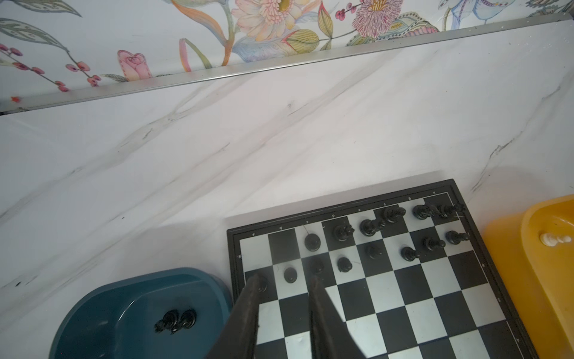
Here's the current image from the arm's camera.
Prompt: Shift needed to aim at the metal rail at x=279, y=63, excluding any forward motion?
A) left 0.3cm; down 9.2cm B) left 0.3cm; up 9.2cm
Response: B

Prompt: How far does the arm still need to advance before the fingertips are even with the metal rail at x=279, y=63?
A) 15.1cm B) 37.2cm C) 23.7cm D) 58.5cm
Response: B

